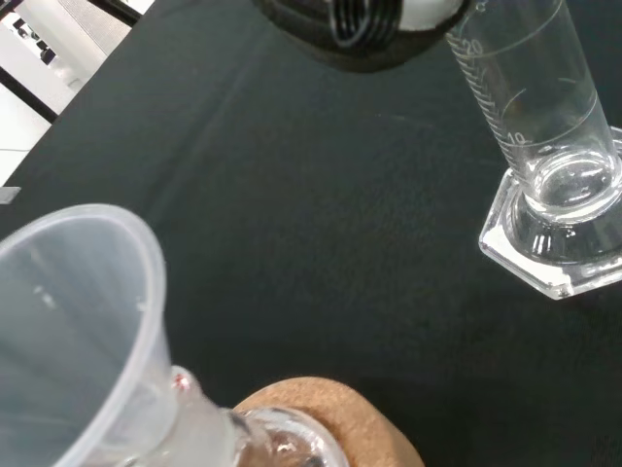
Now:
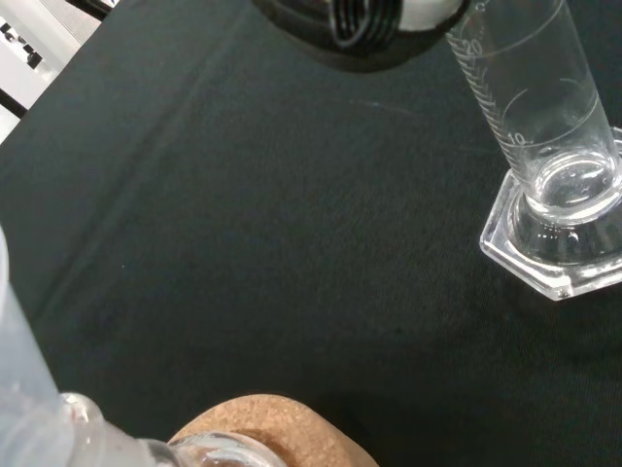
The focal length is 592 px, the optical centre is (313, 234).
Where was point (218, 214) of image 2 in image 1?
[254, 216]
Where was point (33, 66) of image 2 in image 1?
[47, 62]
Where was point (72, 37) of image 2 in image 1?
[86, 35]
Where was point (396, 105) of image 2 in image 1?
[421, 119]
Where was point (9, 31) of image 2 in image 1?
[22, 27]
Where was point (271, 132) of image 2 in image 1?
[303, 141]
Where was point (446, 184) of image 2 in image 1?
[469, 194]
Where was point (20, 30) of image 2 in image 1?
[36, 27]
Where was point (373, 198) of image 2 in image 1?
[401, 205]
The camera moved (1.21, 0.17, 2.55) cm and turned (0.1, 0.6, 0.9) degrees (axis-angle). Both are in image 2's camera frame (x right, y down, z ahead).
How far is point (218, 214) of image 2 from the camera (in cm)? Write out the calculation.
Match in image 1: (254, 216)
Lens distortion: small
Corrected for the turn = (254, 216) rotated by (-0.1, -0.6, -0.9) degrees = (247, 218)
Disparity in x = 247 − 218 = 29 px
Pixels from centre = 247 − 313 = -66 px
Depth = (focal length × move right − pixels from centre × move ahead) / disparity = (592 × 1.21 − (-66) × 2.55) / 29 = (716.32 − (-168.3)) / 29 = 884.62 / 29 = 30.5 cm
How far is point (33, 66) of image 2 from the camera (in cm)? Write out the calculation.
Match in image 1: (47, 62)
Lens distortion: small
Corrected for the turn = (47, 62) rotated by (-0.1, -0.6, -0.9) degrees = (37, 67)
Disparity in x = 37 − 33 = 4 px, too small to triangulate
Estimated depth ≈ 315.1 cm
